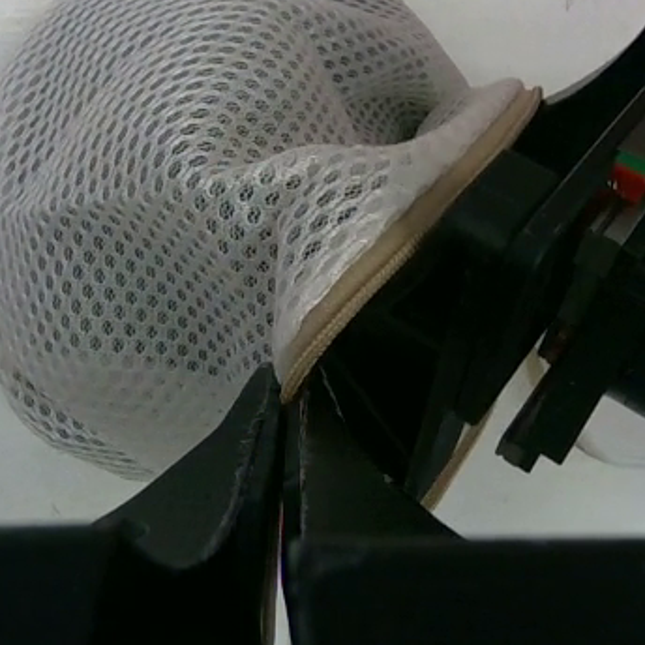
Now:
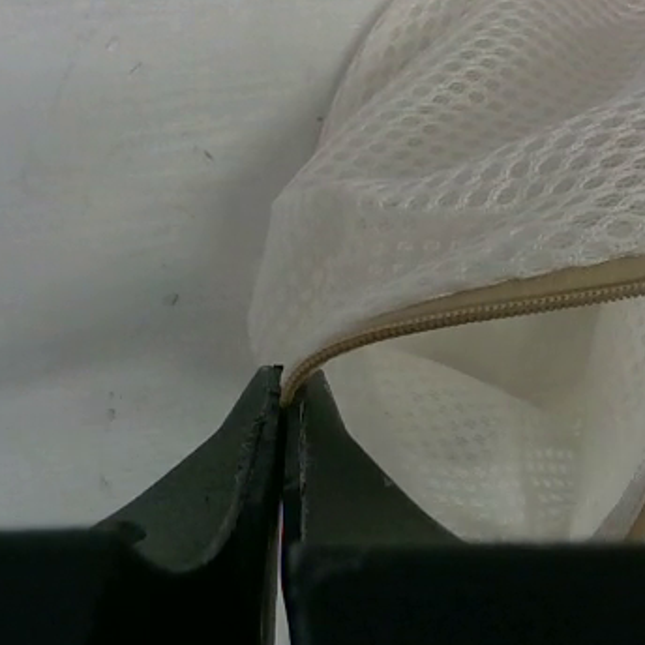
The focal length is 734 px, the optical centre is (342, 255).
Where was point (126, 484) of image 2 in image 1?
[74, 512]
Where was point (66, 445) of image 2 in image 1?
[22, 477]
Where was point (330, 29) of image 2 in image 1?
hidden
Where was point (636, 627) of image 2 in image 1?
on the gripper
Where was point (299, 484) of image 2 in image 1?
on the gripper
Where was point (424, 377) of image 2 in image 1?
hidden
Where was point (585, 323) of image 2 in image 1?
hidden
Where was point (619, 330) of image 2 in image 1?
hidden
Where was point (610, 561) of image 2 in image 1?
on the gripper
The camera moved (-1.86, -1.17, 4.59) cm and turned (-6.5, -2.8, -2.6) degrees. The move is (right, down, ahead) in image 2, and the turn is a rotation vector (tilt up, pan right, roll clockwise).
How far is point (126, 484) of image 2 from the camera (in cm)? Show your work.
In image 1: (74, 512)
Lens distortion: small
With the camera's turn undone = (74, 512) rotated by (6.5, 2.8, 2.6) degrees = (113, 407)
Parallax in y = 407 − 484 = -77 px
Pixels from centre = 407 − 255 = 152 px
Depth = (focal length × move down − pixels from centre × move ahead) ÷ parallax = (734 × (-1.17) − 152 × 4.59) ÷ (-77) = (-858.78 − 697.68) ÷ (-77) = -1556.46 ÷ (-77) = 20.2 cm
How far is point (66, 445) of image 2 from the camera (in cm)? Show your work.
In image 1: (22, 477)
Lens distortion: small
With the camera's turn undone = (22, 477) rotated by (6.5, 2.8, 2.6) degrees = (64, 372)
Parallax in y = 372 − 445 = -73 px
Pixels from centre = 372 − 255 = 117 px
Depth = (focal length × move down − pixels from centre × move ahead) ÷ parallax = (734 × (-1.17) − 117 × 4.59) ÷ (-73) = (-858.78 − 537.03) ÷ (-73) = -1395.81 ÷ (-73) = 19.1 cm
